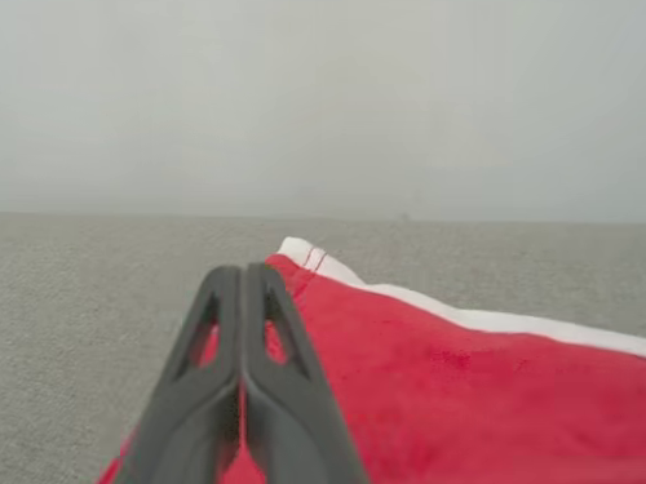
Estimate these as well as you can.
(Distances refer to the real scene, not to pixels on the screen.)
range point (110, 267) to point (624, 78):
36.5 cm
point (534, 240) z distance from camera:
35.4 cm
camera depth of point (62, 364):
29.7 cm
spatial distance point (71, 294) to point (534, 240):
25.7 cm
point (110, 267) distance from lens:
37.6 cm
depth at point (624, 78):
44.9 cm
